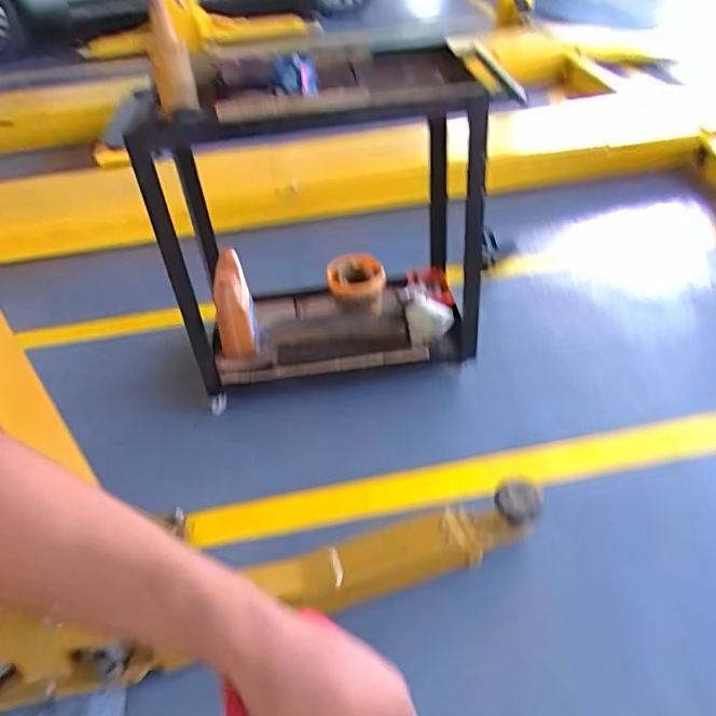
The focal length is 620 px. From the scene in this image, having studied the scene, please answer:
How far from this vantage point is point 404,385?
1641 mm

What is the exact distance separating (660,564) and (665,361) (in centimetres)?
56.5

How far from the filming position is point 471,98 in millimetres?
1168

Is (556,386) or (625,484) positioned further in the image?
(556,386)

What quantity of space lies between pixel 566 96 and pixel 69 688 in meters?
2.458

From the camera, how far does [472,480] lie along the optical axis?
1502 mm

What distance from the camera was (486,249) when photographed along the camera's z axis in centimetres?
190.3

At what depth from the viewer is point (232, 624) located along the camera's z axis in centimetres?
32.8

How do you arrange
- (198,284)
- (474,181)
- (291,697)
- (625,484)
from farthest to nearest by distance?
(198,284) → (625,484) → (474,181) → (291,697)

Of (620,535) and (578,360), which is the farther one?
(578,360)

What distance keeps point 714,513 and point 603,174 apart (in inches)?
52.78

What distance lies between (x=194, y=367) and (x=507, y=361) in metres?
0.871

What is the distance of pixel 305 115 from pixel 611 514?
43.54 inches

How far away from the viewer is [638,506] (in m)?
1.433

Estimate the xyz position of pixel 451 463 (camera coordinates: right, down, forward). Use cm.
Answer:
(24.1, 27.2, 159.3)

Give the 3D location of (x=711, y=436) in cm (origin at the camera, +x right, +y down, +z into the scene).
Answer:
(87.8, 19.4, 153.0)

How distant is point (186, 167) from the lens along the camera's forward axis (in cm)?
191.8

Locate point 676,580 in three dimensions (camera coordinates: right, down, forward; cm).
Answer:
(70.3, 49.1, 135.8)

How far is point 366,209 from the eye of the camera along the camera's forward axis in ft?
7.878

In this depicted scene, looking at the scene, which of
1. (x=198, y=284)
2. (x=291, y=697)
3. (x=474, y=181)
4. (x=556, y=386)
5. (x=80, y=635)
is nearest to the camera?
(x=291, y=697)

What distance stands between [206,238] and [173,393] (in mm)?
511

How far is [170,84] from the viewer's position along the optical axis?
1436 mm

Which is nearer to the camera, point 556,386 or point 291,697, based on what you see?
point 291,697
